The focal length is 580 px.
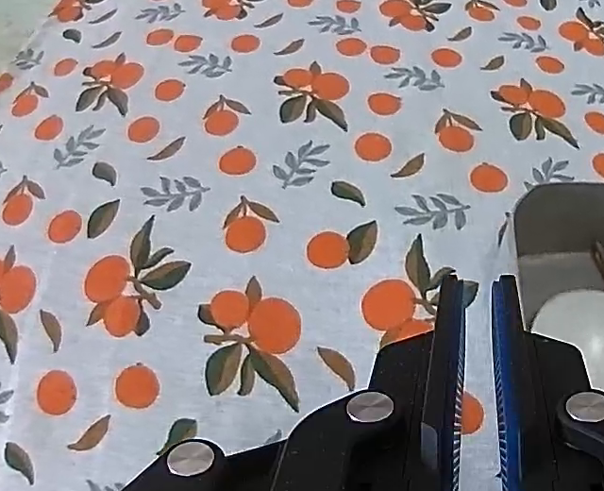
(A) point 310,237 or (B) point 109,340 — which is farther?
(A) point 310,237

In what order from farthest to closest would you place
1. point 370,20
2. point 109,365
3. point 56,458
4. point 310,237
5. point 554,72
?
point 370,20, point 554,72, point 310,237, point 109,365, point 56,458

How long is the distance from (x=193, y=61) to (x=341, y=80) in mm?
104

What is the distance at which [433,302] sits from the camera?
265 millimetres

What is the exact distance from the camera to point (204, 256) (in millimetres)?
289

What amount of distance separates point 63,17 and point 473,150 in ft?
1.121

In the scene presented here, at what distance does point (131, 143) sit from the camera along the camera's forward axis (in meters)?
0.336

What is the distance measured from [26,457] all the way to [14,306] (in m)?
0.079

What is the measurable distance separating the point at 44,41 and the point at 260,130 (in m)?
0.213

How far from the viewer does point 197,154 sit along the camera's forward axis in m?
0.328

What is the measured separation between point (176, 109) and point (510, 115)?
210 millimetres

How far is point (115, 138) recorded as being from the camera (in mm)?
340

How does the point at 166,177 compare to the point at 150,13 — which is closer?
the point at 166,177

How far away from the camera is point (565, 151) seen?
0.316 metres

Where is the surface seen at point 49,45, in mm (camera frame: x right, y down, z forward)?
(-204, -138, 402)

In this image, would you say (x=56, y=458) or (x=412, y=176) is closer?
(x=56, y=458)

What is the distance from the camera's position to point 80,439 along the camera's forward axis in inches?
9.35

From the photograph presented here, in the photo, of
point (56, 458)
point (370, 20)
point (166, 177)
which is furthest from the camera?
point (370, 20)

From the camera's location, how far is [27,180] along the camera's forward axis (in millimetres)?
324

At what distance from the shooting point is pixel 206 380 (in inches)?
9.92

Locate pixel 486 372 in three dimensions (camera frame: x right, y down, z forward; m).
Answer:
(0.078, 0.057, 0.242)

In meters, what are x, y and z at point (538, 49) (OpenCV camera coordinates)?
(0.166, -0.140, 0.373)
